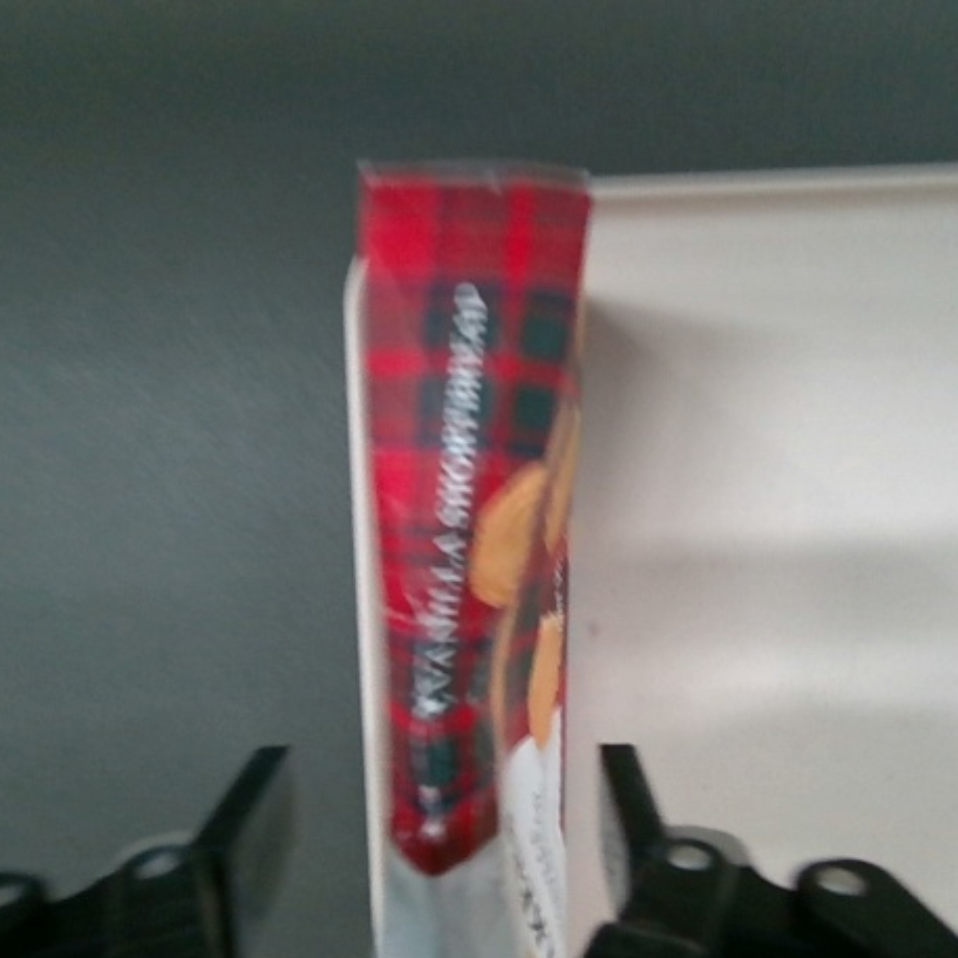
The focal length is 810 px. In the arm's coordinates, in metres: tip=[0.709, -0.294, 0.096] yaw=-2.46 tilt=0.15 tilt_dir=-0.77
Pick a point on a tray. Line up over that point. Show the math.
Tray: pixel (869, 523)
Spot straight below the gripper: (437, 772)
Offset right in the picture ≈ 0.123 m
Offset up in the picture ≈ 0.047 m
Picture right, in the arm's axes = (cos(yaw), sin(yaw)) = (cos(-2.46), sin(-2.46)) = (-0.777, -0.630)
Picture up, in the arm's axes = (-sin(yaw), cos(yaw)) = (0.630, -0.777)
Move = offset right * picture right + offset up * picture up = 0.123 * (-0.777, -0.630) + 0.047 * (0.630, -0.777) = (-0.066, -0.114) m
Target = tip + move = (0.709, -0.294) + (-0.066, -0.114) = (0.643, -0.408) m
Distance to move = sqrt((-0.066)^2 + (-0.114)^2) = 0.132 m
Lined up before moving (within 0.02 m)? 0.132 >= 0.02, so no
